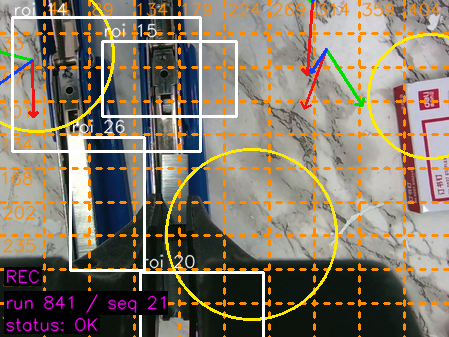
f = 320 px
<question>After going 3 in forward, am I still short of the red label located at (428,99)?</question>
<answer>no</answer>
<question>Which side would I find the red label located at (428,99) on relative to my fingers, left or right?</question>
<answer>right</answer>
